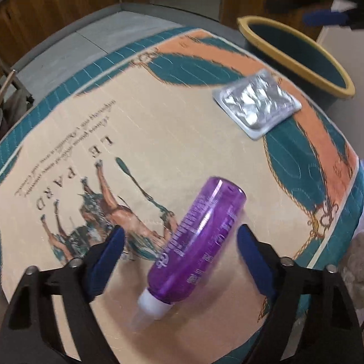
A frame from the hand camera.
In this picture, how far from the camera is the purple bottle at (200, 238)?
Roughly 0.097 metres from the viewpoint.

What depth does the camera see the patterned cushion at (152, 134) at?
0.156 metres from the camera.

Checking: how far is the point at (82, 243) from the purple bottle at (200, 238)?
They're about 0.103 metres apart.

Tell me how far into the scene the silver foil blister pack at (257, 103) sits, measured from the camera.
Somewhere near 0.155 metres.

Give an estimate of the distance between the point at (68, 152) and the silver foil blister pack at (257, 103).
Just about 0.206 metres.

Quick one: depth of the point at (232, 271)?
That's 0.117 metres.

Need depth of the point at (307, 226) from the camera.
Looks like 0.123 metres.

